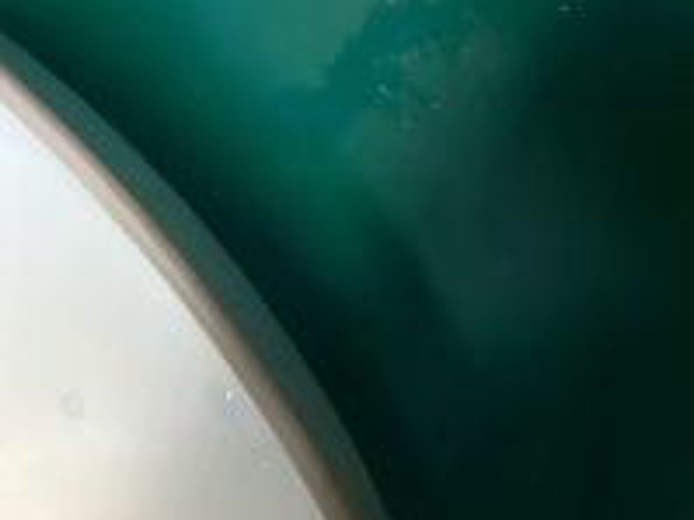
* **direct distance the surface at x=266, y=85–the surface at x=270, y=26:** 0.5 centimetres
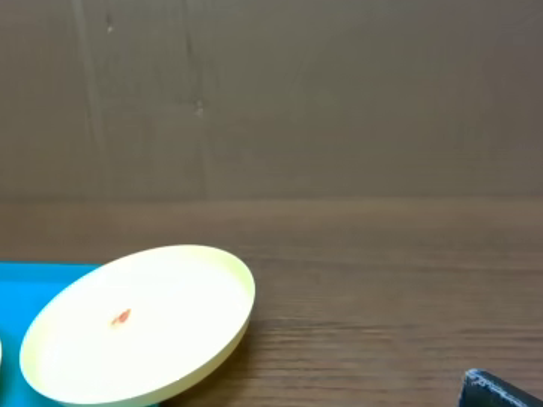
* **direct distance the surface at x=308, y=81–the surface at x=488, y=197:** 25.5 centimetres
